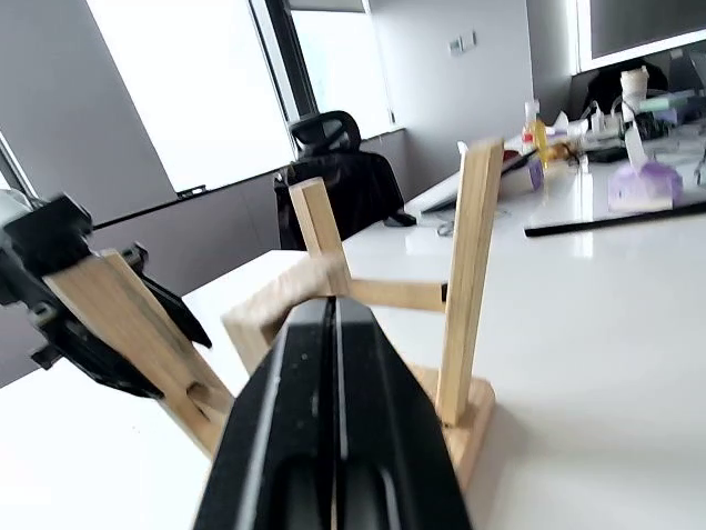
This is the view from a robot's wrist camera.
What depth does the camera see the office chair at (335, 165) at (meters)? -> Approximately 1.071 m.
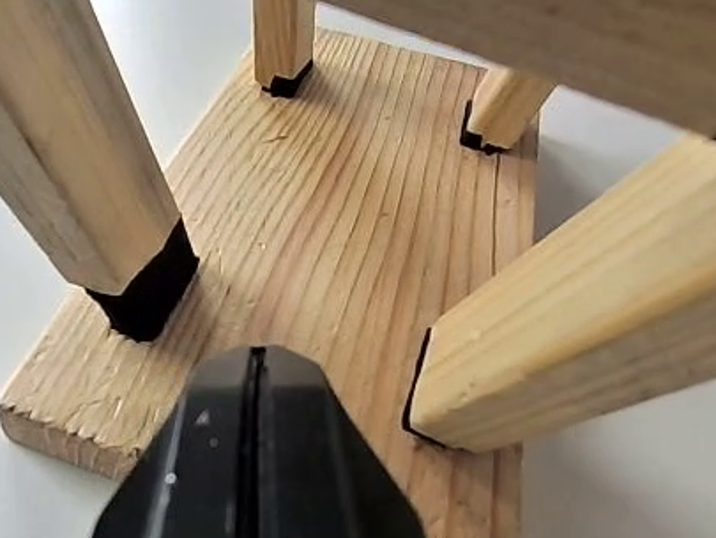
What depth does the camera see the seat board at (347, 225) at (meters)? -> Approximately 0.184 m.
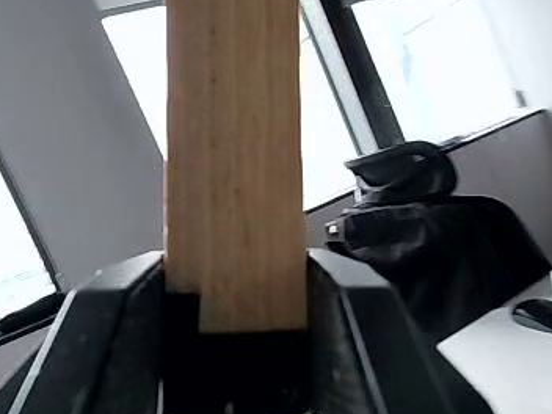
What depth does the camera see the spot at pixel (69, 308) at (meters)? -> Approximately 0.068 m.
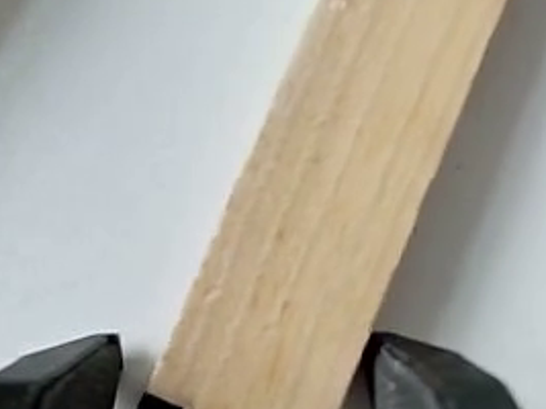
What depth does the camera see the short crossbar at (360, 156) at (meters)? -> Approximately 0.098 m.
